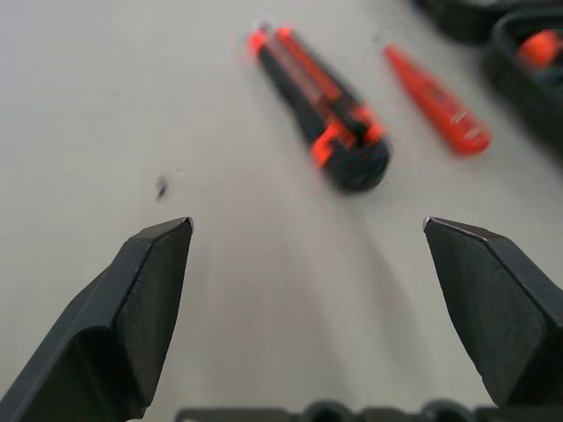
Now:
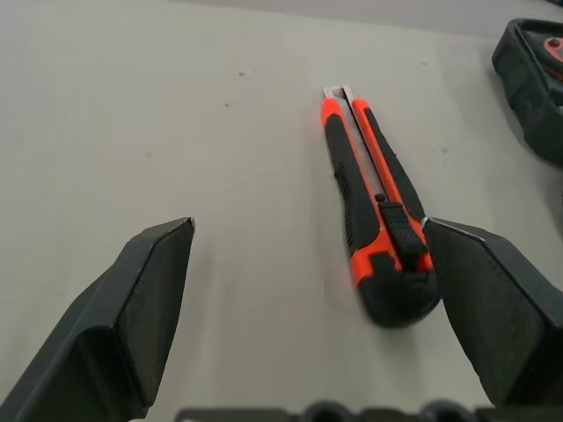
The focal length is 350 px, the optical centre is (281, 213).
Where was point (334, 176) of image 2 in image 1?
[280, 94]
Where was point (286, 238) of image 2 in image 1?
[251, 156]
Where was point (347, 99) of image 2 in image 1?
[272, 30]
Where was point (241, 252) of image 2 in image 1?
[215, 178]
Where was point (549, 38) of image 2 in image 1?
out of view
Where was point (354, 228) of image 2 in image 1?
[309, 130]
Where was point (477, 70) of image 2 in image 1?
out of view
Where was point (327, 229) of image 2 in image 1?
[285, 139]
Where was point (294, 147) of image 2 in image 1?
[235, 81]
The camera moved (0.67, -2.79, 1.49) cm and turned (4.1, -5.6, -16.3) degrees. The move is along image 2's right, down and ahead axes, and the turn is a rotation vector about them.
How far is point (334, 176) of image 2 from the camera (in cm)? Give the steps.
Same point in image 1: (280, 94)
Lens distortion: small
Without the rotation = (280, 94) rotated by (-4.1, 5.6, 16.3) degrees = (343, 129)
Shift in y = 129 − 176 = -47 px
Pixels from centre = 129 − 213 = -84 px
Depth = (focal length × move down − pixels from centre × move ahead) / shift = (350 × (-2.79) − (-84) × 1.49) / (-47) = (-976.5 − (-125.16)) / (-47) = -851.34 / (-47) = 18.1 cm
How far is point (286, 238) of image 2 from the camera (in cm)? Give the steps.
Same point in image 1: (251, 156)
Lens distortion: small
Without the rotation = (251, 156) rotated by (-4.1, 5.6, 16.3) degrees = (298, 180)
Shift in y = 180 − 238 = -58 px
Pixels from centre = 180 − 213 = -33 px
Depth = (focal length × move down − pixels from centre × move ahead) / shift = (350 × (-2.79) − (-33) × 1.49) / (-58) = (-976.5 − (-49.17)) / (-58) = -927.33 / (-58) = 16.0 cm
